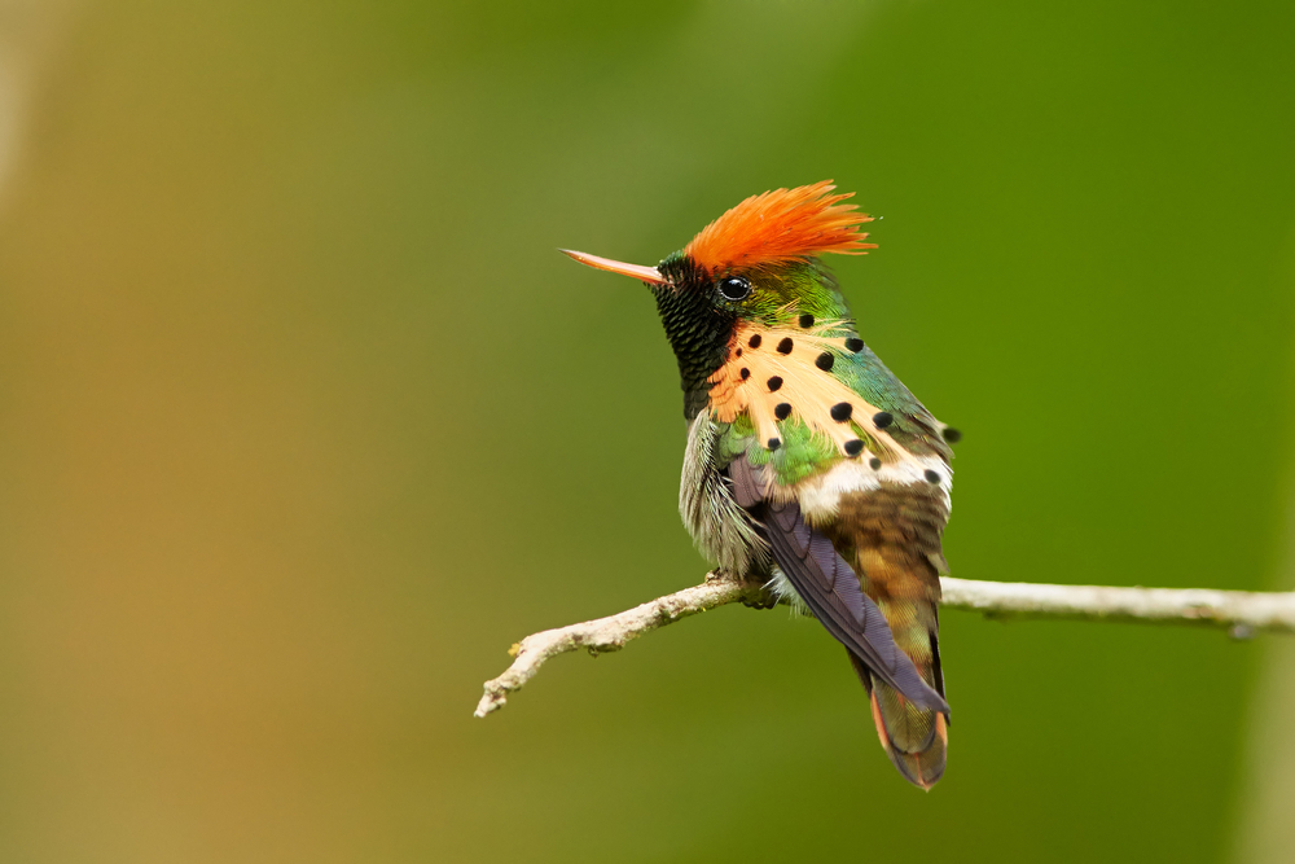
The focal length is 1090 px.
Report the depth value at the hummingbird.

11.1 centimetres

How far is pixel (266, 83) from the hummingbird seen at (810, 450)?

9.7 centimetres

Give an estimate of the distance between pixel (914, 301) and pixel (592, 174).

5.0 centimetres

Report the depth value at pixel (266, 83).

15.4 centimetres

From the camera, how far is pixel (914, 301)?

15.0 centimetres

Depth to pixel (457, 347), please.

16.5 centimetres

